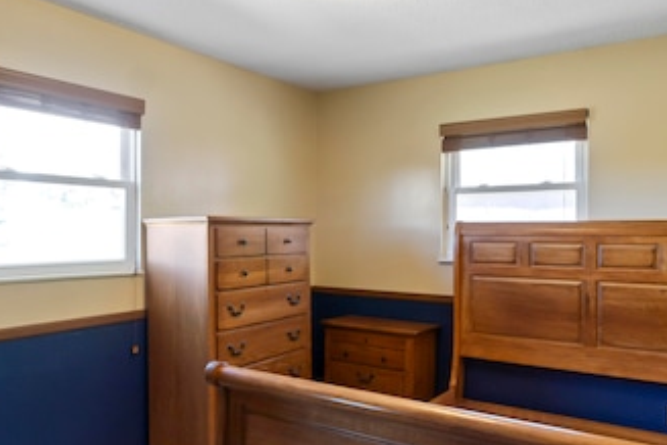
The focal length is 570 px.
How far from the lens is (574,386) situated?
3378mm

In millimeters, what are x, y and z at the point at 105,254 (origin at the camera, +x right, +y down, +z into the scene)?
(-1255, 171, 3031)

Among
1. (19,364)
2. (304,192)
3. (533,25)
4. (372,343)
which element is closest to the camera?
(19,364)

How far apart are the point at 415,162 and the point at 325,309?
1.35 metres

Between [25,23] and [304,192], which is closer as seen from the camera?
[25,23]

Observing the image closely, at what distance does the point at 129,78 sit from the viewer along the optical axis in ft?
10.1

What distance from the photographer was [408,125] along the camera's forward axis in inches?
164

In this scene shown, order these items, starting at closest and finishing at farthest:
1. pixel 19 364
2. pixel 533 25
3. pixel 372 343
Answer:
1. pixel 19 364
2. pixel 533 25
3. pixel 372 343

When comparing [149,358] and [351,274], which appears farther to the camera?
[351,274]

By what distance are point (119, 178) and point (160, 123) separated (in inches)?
16.6

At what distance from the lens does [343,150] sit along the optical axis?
4.47 m

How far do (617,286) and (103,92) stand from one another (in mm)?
2897

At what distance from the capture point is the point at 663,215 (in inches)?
131

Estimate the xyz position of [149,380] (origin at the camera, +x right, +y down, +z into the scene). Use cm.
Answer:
(-105, 89, 316)

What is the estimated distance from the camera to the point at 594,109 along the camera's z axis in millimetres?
3531

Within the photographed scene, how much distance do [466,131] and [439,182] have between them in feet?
1.29

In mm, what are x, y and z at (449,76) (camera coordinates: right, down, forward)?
(801, -1023, 4007)

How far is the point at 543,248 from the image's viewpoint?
3.27m

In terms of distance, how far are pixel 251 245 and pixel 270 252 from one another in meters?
0.16

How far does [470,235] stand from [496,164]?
2.21ft

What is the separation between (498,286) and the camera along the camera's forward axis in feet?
11.2

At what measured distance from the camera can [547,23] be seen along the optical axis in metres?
3.13

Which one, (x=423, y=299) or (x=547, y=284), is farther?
(x=423, y=299)
